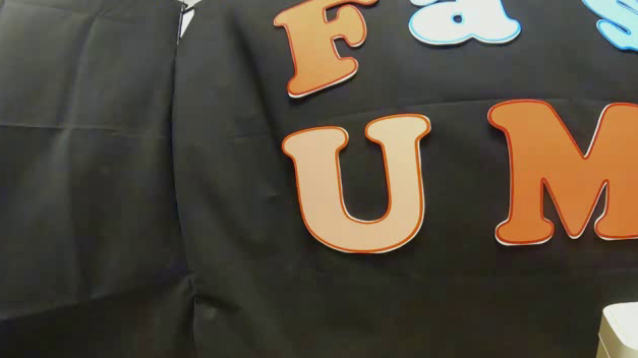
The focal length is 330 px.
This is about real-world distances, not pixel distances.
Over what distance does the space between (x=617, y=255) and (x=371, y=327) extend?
0.55m

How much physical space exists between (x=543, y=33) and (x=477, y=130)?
0.996 feet

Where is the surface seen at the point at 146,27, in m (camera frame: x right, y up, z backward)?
(-0.439, 0.457, -0.660)

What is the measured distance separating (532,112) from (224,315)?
0.81 metres

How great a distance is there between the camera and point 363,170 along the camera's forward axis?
638mm

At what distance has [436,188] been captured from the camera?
22.27 inches

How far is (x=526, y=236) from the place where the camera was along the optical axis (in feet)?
1.62

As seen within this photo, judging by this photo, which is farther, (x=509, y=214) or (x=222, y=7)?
(x=222, y=7)

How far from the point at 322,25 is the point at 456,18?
0.970 feet

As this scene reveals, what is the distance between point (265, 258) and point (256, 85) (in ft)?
1.53

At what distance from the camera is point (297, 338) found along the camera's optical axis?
68.6cm

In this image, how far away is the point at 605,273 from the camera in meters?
0.42

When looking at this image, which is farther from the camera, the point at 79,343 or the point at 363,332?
the point at 363,332

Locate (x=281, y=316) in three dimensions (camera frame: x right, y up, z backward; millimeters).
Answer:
(-94, -359, -690)

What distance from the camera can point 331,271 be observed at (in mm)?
647

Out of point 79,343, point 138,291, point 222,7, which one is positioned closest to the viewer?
point 79,343

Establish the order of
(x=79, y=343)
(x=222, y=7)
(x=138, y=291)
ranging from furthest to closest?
(x=222, y=7) → (x=138, y=291) → (x=79, y=343)

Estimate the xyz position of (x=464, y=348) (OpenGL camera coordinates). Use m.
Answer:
(0.298, -0.385, -0.532)

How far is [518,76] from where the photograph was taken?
0.51 metres

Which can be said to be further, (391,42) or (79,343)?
(391,42)

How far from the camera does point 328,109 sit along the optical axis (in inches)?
26.57

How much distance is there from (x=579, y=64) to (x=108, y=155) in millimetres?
943

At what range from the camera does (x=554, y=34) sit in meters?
0.47
